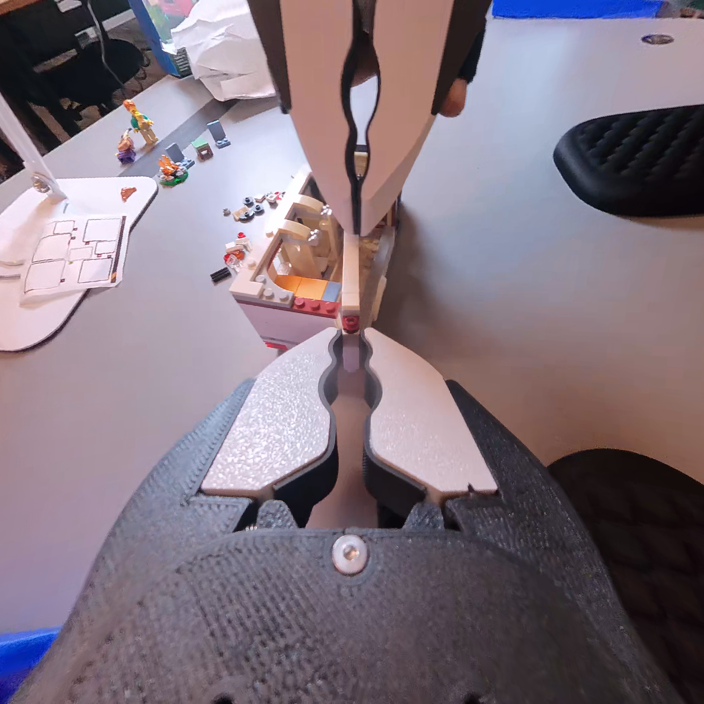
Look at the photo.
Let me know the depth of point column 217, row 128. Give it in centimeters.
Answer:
That's 35.7cm.
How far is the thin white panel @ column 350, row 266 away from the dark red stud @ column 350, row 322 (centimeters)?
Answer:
The distance is about 3.0cm.
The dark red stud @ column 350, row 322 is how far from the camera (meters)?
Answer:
Its depth is about 0.133m.
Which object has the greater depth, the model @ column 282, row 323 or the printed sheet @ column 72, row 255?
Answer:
My answer is the printed sheet.
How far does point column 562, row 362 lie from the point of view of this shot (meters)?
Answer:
I'd estimate 0.185m.
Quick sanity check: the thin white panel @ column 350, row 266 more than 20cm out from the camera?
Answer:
no
